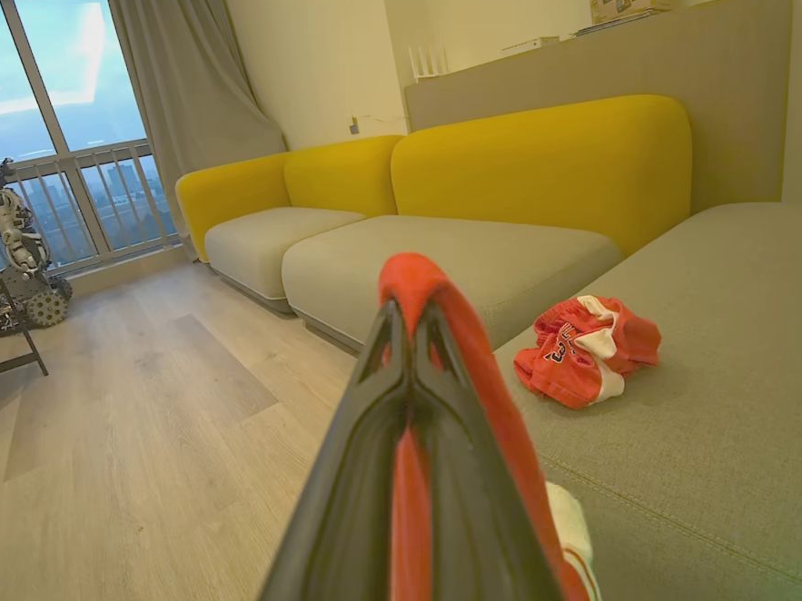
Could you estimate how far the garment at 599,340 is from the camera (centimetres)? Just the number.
51.5
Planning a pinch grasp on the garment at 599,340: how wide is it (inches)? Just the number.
5.3
